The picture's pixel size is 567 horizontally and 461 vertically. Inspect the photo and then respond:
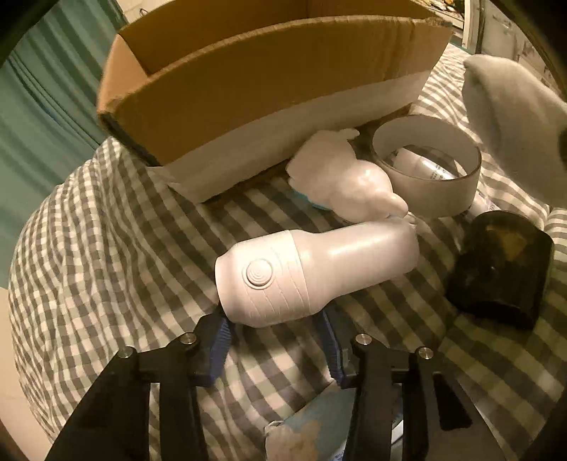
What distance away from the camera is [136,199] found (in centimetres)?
17.8

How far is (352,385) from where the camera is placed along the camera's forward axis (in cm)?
6.5

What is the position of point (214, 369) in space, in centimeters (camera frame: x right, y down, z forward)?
(-2.4, 4.9, 7.3)

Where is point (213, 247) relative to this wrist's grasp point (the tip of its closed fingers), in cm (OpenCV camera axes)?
(-4.3, -3.2, 1.9)

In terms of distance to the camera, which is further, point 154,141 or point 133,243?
point 133,243

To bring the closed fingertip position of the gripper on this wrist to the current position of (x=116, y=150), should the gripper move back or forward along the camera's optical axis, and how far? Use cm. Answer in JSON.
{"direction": "forward", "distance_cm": 9.8}

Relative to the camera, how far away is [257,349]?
0.398 feet

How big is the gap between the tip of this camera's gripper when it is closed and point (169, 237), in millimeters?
96

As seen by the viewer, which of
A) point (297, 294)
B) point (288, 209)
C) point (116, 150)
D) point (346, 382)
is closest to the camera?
point (346, 382)

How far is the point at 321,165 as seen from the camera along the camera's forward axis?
12.0 centimetres

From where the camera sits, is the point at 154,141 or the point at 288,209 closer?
the point at 154,141

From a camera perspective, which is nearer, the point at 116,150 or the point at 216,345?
the point at 216,345

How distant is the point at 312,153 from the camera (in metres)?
0.12

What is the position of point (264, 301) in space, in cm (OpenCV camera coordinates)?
(-0.5, 2.4, 9.1)

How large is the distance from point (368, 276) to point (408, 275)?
0.161 feet

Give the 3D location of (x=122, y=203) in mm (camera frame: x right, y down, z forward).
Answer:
(-156, -40, 183)

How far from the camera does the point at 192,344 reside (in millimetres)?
77

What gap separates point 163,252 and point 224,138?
10.0cm

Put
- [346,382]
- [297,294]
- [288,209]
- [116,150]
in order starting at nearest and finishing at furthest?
[346,382] < [297,294] < [288,209] < [116,150]

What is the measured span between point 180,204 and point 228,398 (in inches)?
5.82

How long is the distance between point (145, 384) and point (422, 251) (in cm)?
17.1

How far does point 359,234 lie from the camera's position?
10.3 centimetres

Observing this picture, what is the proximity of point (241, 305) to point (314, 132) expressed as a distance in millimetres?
112

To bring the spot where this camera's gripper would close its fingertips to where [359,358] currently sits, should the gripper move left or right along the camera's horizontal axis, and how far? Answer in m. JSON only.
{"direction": "right", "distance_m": 0.032}

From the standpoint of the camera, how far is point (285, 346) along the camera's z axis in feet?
0.39

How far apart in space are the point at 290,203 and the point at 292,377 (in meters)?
0.12

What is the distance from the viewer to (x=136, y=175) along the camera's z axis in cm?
19.0
